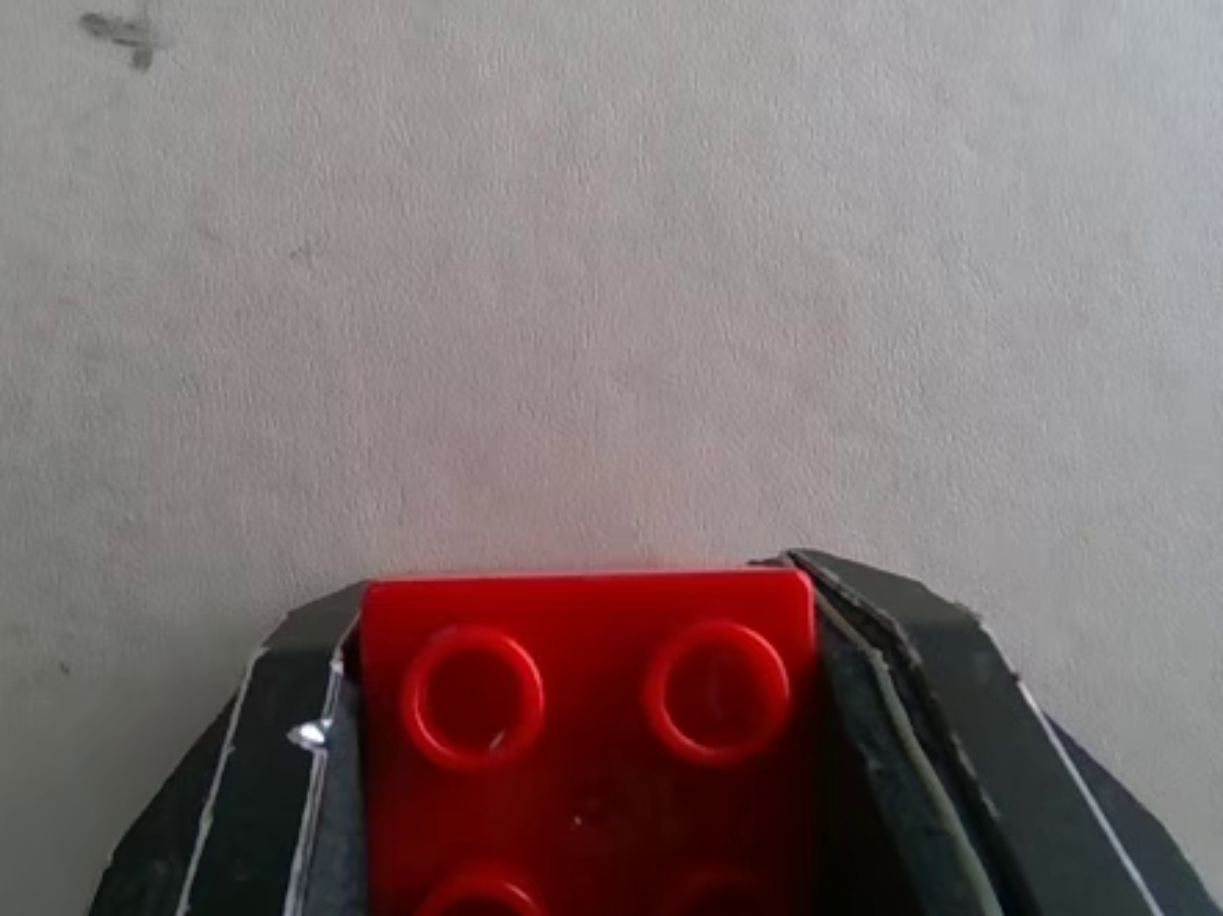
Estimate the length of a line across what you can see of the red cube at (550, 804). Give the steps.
Real span ~ 3.1 cm
Edge pixels: (368, 810), (810, 796)
Span in the image = sqrt((810 - 368)**2 + (810 - 796)**2) = 442 px
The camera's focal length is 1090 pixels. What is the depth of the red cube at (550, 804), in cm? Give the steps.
Depth = focal length * real span / span in the image = 1090 * 3.1 / 442 = 7.6 cm
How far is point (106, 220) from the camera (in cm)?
10.7
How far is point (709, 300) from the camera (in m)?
0.110
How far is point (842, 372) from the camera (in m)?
0.110
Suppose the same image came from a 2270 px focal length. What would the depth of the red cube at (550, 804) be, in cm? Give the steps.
Depth = focal length * real span / span in the image = 2270 * 3.1 / 442 = 15.9 cm
